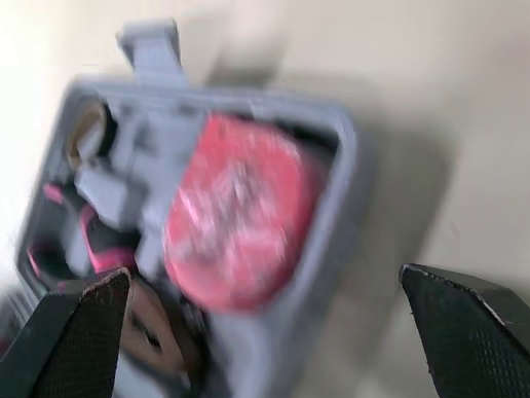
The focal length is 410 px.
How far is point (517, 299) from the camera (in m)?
0.071
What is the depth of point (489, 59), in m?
0.096
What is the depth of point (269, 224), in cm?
10.9
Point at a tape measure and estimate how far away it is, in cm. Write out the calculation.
Position in the image: (231, 212)
Edges: (205, 308), (274, 128)
Size in the image = sqrt((274 - 205)**2 + (308 - 128)**2) = 193 px
True size ~ 5.6 cm
Depth = focal length * true size / size in the image = 410 * 5.6 / 193 = 11.9 cm
